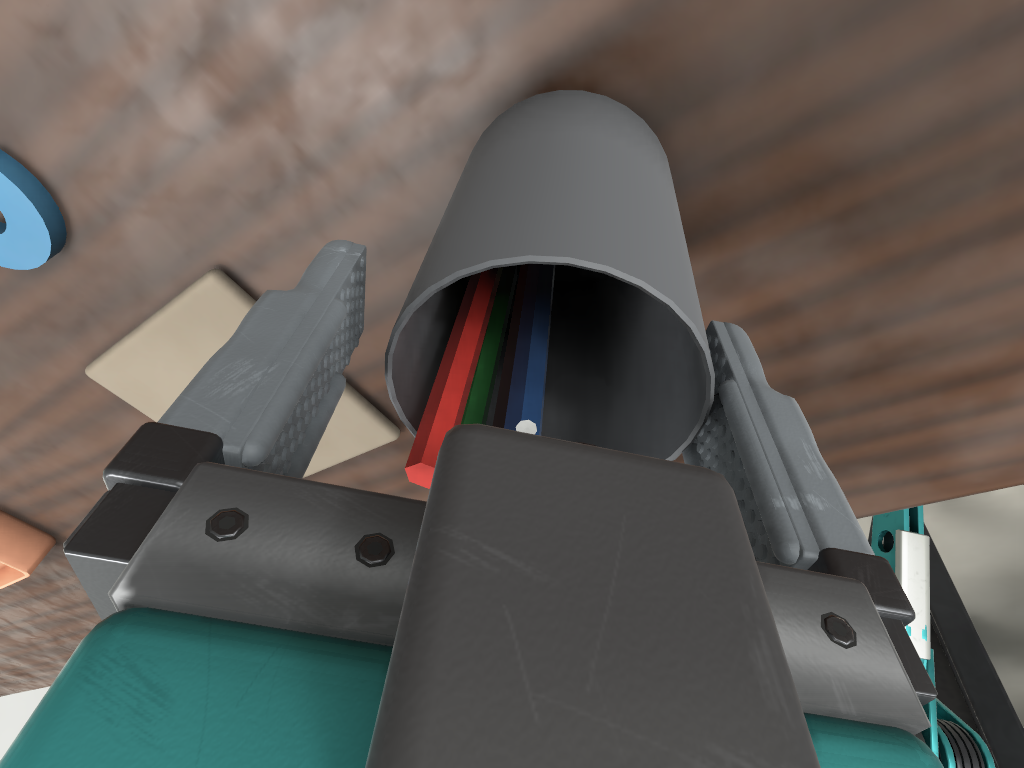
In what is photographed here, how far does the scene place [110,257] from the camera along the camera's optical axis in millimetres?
260

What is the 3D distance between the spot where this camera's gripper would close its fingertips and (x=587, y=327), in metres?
0.06

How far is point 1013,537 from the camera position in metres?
1.49

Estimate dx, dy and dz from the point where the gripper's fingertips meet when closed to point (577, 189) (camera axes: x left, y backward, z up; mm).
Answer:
(-10, 27, 29)

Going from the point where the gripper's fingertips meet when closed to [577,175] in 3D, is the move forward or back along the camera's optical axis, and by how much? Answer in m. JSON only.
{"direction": "back", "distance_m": 0.022}

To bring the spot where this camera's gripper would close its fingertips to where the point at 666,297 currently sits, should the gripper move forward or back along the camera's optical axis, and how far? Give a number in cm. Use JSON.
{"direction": "back", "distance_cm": 4.6}

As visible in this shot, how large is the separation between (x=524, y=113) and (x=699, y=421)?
0.11 m

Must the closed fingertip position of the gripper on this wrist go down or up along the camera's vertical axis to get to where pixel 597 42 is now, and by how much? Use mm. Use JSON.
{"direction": "up", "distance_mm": 93}

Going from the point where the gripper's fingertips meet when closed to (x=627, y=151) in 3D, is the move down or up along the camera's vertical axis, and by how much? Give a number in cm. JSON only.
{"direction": "up", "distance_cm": 4.9}

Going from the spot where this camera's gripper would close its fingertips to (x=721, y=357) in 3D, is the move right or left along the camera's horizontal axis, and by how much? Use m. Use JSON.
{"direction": "right", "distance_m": 0.047}

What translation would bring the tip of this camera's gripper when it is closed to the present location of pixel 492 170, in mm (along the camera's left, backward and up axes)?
(11, 8, 41)

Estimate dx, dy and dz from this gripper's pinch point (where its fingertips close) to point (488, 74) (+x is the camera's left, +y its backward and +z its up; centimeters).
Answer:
(1.4, -3.0, 8.8)

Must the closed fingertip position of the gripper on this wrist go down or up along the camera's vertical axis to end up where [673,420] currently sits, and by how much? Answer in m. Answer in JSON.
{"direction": "down", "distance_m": 0.027}

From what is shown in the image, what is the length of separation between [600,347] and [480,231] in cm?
9.1

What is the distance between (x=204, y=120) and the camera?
21.0 cm

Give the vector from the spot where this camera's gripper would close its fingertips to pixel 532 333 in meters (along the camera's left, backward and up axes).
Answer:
(0.000, 0.000, -0.003)

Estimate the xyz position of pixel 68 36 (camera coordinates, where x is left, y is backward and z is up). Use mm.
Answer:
(157, -195, 123)

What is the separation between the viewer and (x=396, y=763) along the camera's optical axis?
0.03 metres

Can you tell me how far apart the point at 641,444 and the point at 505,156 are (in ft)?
0.29

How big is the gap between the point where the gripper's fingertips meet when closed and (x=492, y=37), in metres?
0.10
